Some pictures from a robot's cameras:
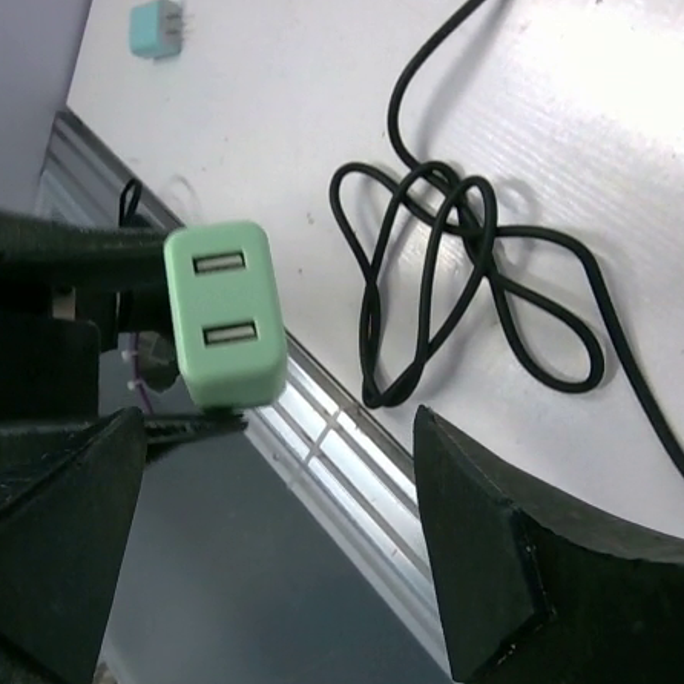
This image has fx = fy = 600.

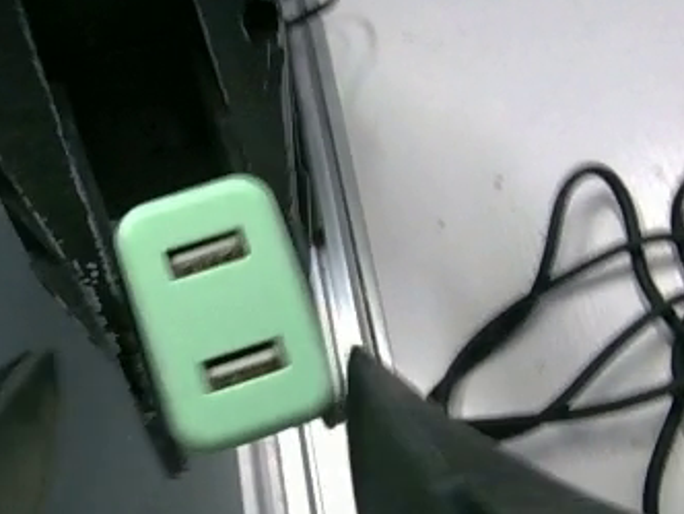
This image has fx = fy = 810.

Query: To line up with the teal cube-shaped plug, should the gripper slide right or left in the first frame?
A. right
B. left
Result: B
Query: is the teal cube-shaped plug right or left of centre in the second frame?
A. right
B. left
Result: B
